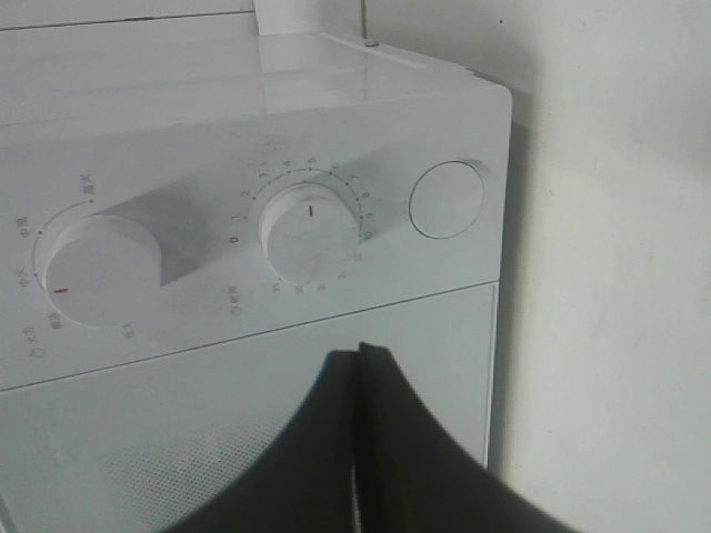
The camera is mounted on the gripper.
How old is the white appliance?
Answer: Can't tell its age from the photo.
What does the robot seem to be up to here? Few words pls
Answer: Probably operating an appliance's controls
At what distance from the camera does the control panel @ column 257, row 222 appear? (Unit: meters)
Answer: roughly 0.218 m
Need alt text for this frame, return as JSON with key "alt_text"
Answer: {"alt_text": "White appliance front with two dials and a round button, with a dark gripper in the foreground"}
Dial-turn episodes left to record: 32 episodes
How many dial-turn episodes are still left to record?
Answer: There are 32 episodes left to record.
